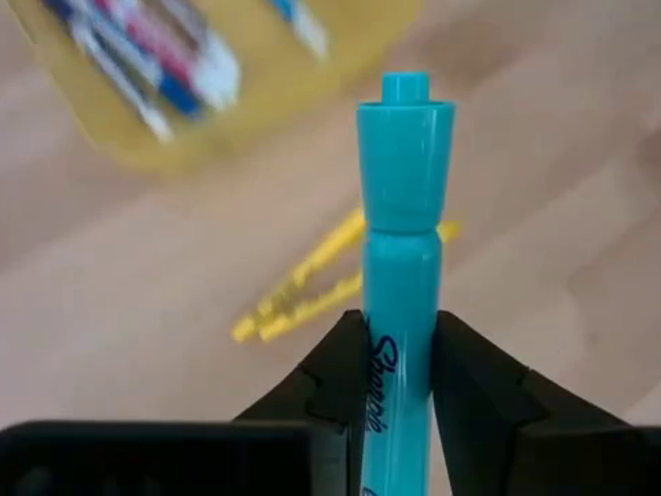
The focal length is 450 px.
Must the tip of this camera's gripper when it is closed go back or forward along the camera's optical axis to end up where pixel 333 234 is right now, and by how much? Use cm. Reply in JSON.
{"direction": "forward", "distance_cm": 16.6}

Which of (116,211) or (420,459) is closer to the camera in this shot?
(420,459)

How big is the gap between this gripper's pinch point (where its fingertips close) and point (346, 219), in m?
0.18

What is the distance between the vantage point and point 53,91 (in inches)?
10.35

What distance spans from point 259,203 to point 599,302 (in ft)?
0.79

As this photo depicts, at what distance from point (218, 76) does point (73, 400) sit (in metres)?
0.20

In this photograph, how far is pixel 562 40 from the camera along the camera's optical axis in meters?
0.32

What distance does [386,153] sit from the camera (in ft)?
0.27

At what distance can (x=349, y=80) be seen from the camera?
0.29 meters

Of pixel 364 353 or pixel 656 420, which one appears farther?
pixel 656 420

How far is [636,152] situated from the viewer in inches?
12.62

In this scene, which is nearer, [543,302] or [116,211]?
[116,211]

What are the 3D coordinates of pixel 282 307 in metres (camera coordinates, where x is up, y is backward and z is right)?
(-0.036, -0.266, -0.028)

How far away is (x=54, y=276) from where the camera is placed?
25.0 centimetres

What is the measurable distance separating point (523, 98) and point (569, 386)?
201mm

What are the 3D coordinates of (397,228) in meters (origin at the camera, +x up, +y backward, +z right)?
(0.004, -0.087, 0.013)

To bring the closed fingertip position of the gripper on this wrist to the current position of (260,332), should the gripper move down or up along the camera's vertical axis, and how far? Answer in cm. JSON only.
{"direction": "down", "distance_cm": 2.9}

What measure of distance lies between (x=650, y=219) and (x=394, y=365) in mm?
316

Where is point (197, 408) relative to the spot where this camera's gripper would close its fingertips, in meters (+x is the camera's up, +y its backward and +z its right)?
(-0.071, -0.146, -0.089)

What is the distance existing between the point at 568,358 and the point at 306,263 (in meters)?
0.19

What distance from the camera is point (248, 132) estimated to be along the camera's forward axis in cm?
27.7

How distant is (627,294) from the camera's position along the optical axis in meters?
0.31

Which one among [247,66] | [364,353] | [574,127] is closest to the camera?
[364,353]

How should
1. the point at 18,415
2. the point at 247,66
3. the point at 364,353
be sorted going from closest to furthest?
the point at 364,353
the point at 18,415
the point at 247,66

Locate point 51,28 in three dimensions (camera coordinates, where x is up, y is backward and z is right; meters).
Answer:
(0.126, -0.258, -0.160)

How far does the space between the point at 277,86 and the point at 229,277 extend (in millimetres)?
124

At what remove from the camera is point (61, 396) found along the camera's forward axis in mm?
244
